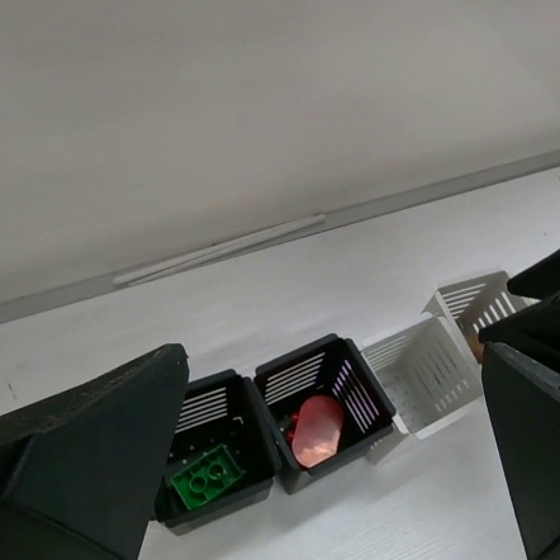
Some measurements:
### After spinning the image half a turn, is the white basket at 425,365 on the left-hand side?
Yes

### Seen from the wrist camera, if the green lego at 213,473 were carried over to a box held by the gripper, which way would the green lego at 213,473 move, left or right?
Right

